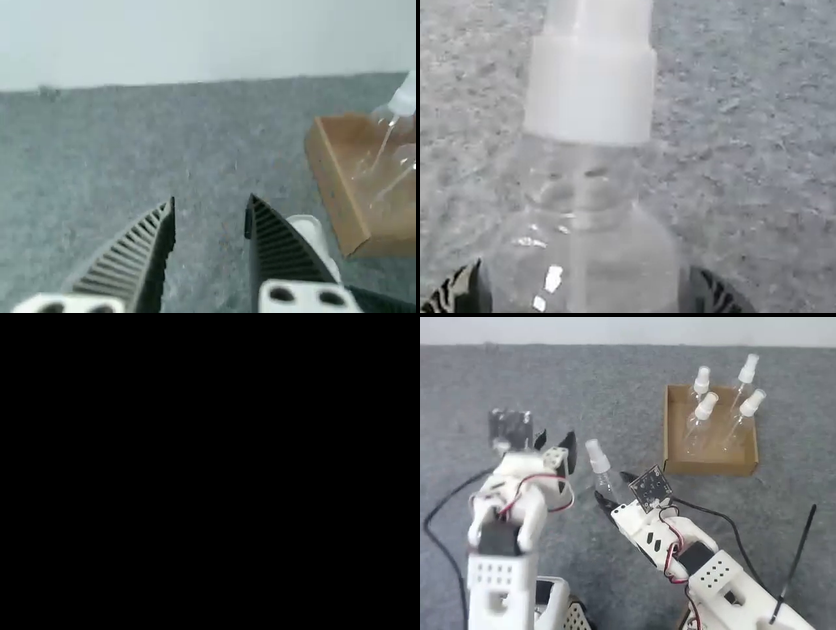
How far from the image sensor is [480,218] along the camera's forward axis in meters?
0.26

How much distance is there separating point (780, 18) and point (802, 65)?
1.78 inches

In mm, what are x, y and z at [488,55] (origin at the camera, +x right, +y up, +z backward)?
(-78, 56, -330)

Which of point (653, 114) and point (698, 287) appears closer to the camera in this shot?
point (698, 287)

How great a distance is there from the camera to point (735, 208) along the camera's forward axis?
264mm

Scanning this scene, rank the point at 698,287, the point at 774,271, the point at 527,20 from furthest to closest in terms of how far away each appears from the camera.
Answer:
the point at 527,20
the point at 774,271
the point at 698,287

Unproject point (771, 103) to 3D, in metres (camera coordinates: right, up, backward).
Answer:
(0.074, 0.028, -0.312)

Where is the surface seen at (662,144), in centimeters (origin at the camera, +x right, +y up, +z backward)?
(1.7, 0.5, -28.9)

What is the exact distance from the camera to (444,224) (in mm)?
252

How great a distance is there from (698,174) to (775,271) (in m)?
0.06

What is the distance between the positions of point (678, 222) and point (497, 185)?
0.08m

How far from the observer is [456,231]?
250mm

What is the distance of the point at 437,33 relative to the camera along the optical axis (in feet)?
1.12

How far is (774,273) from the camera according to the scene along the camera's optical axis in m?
0.24

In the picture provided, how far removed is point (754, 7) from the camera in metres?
0.37

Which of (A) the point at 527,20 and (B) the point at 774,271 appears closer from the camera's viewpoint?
(B) the point at 774,271

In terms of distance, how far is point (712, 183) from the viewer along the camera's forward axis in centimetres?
27.3

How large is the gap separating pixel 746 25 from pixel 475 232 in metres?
0.20

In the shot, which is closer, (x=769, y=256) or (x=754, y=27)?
(x=769, y=256)

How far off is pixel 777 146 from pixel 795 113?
0.03 metres

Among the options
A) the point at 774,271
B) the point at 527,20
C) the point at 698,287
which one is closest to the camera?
the point at 698,287

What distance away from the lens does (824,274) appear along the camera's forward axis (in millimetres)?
243

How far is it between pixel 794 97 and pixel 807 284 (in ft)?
0.37
